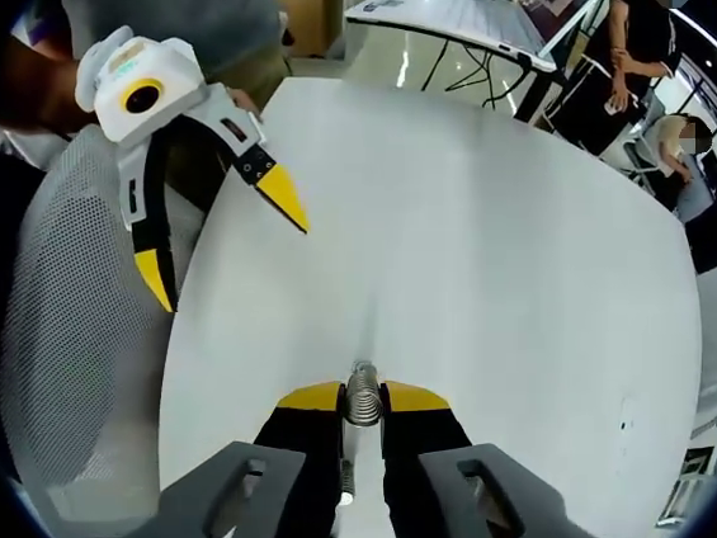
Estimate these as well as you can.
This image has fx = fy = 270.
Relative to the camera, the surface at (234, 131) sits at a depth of 15 centimetres.
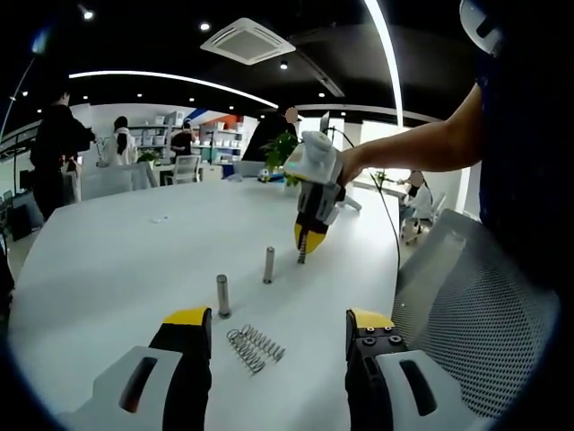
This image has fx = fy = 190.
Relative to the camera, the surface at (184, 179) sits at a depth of 280 centimetres.
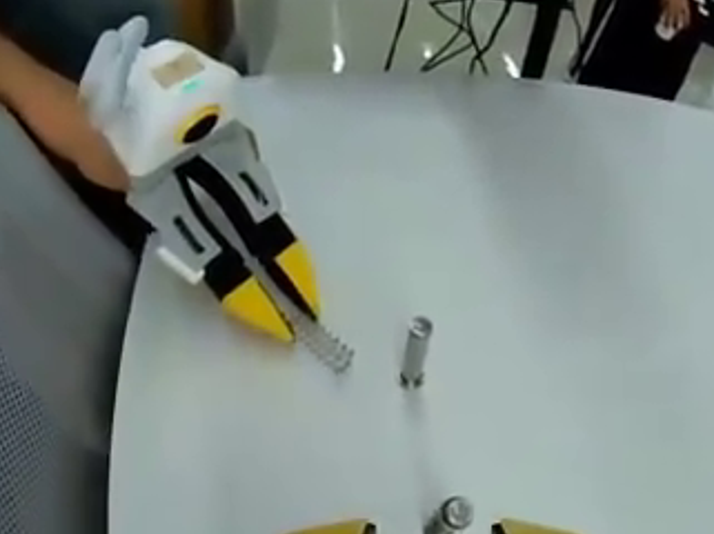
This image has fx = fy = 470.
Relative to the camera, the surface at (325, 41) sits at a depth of 236 centimetres.
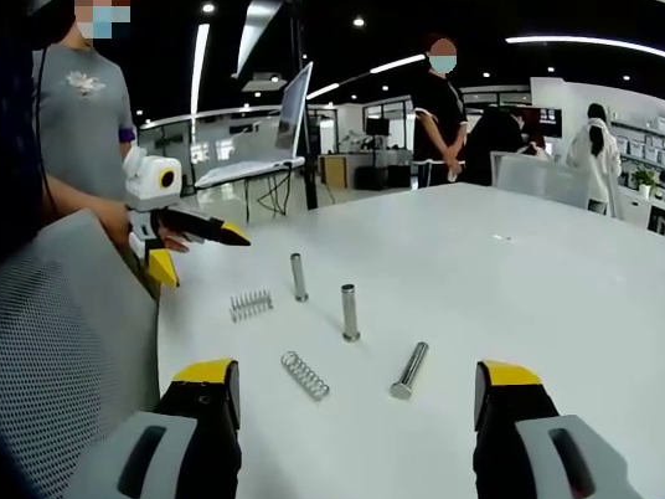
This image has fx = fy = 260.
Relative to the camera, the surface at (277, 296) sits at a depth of 33 centimetres.
